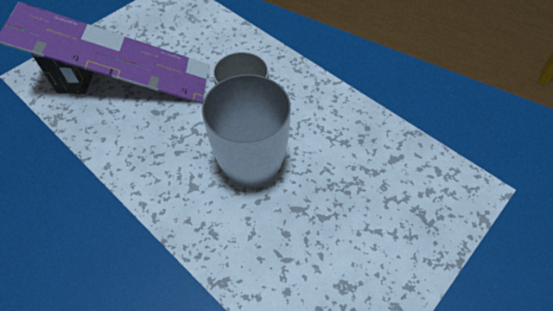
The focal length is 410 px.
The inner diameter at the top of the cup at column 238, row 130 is 8.4 cm.
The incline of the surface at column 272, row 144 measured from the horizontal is 89 degrees.
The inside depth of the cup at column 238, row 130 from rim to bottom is 10.3 cm.
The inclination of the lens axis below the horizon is 57 degrees.
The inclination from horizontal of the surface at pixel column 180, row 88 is 24 degrees.
